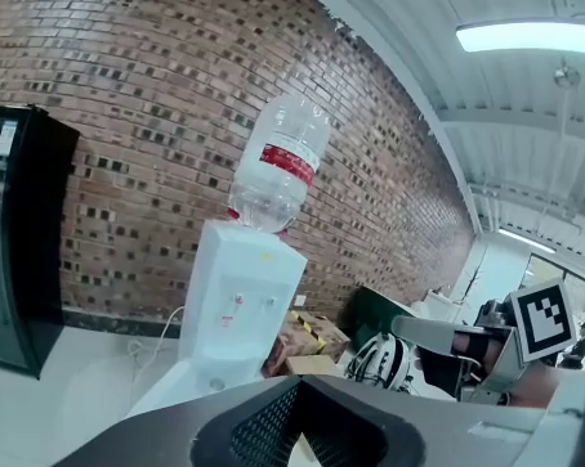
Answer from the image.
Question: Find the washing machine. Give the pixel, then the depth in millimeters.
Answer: no washing machine in this image

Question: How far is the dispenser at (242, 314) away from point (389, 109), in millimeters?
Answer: about 1776 millimeters

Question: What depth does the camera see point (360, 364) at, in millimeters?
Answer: about 1028 millimeters

